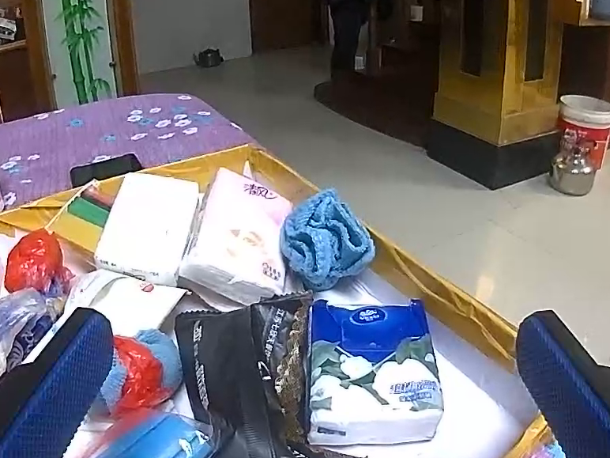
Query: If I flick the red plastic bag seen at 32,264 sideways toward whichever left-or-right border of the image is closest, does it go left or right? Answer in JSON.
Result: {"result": "left"}
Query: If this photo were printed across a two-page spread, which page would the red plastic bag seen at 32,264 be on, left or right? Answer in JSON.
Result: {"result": "left"}
